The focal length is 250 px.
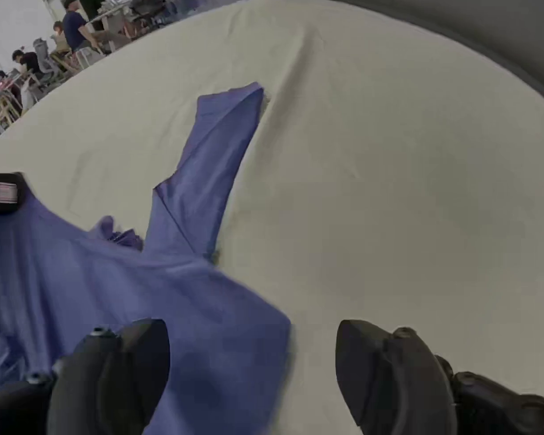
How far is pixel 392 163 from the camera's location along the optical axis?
193 mm

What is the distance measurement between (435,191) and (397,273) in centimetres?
7.7

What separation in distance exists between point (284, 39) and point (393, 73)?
0.238 m

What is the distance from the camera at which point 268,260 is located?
0.544 feet

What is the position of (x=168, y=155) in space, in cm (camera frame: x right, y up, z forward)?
(-11.0, 6.7, 25.0)

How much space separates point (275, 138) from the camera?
23.4cm

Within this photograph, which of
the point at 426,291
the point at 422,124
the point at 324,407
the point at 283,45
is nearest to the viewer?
the point at 324,407

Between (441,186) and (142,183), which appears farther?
(142,183)

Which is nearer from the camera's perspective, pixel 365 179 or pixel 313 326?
pixel 313 326

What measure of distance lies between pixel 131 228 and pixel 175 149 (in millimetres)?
102

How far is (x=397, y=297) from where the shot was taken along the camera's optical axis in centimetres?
13.7

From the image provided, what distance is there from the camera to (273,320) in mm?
140

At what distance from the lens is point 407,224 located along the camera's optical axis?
0.161 m

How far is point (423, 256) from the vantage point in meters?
0.146

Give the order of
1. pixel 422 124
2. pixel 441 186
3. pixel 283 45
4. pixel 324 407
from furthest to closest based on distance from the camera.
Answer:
pixel 283 45 → pixel 422 124 → pixel 441 186 → pixel 324 407

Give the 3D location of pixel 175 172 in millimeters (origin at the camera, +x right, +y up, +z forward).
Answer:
(-90, 42, 223)

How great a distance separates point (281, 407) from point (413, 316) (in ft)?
0.299

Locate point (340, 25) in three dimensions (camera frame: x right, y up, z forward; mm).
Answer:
(152, 395, 413)

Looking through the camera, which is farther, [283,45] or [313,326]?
[283,45]

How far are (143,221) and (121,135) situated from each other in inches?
7.55

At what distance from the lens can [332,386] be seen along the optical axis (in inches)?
4.61

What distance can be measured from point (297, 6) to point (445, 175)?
72.3 centimetres

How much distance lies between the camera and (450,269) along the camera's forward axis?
0.451ft
